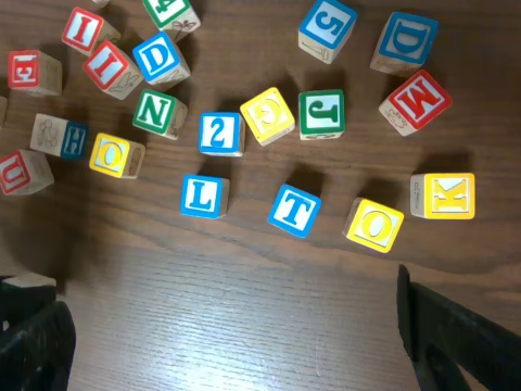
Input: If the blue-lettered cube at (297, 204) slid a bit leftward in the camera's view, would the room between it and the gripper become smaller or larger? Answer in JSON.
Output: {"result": "smaller"}
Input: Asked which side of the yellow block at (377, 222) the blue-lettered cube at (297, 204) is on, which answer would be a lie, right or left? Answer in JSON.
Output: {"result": "right"}
